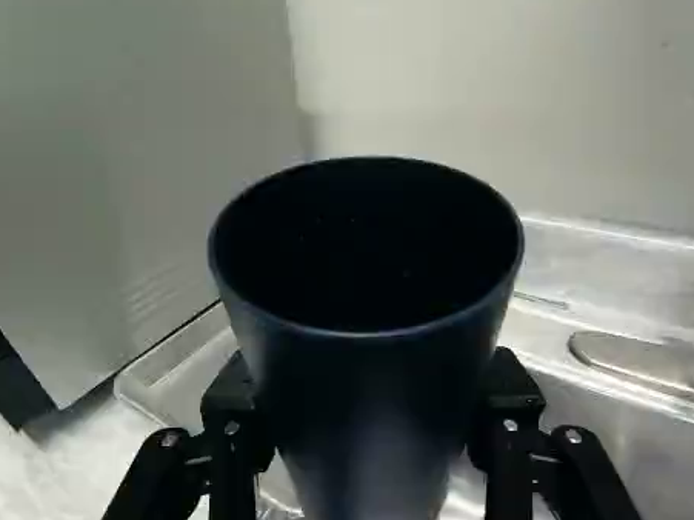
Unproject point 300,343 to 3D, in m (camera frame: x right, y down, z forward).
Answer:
(-0.009, 0.017, 0.071)

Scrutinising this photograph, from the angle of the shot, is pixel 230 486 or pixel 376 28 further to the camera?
pixel 376 28

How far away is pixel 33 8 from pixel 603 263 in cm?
52.0

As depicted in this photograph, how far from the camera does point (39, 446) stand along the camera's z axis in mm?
306

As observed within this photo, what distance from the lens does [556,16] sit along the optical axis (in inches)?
13.18

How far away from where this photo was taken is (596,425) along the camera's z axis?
12.76 inches

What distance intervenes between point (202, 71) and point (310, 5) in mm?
206

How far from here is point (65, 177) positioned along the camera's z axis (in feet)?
0.877

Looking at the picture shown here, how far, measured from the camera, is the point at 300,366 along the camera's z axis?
0.076 meters

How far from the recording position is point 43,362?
0.921ft

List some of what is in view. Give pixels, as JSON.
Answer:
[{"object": "dark blue cup", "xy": [377, 414]}]

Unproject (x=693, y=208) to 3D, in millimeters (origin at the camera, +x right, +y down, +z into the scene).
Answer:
(343, -51, 341)

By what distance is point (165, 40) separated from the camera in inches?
11.99

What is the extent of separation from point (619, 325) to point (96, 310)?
50.2 cm

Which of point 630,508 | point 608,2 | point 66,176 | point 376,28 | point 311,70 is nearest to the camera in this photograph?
point 630,508

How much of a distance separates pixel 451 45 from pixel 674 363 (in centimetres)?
38.5

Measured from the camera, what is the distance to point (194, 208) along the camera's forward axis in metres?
0.360

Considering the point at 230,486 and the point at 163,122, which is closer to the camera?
the point at 230,486
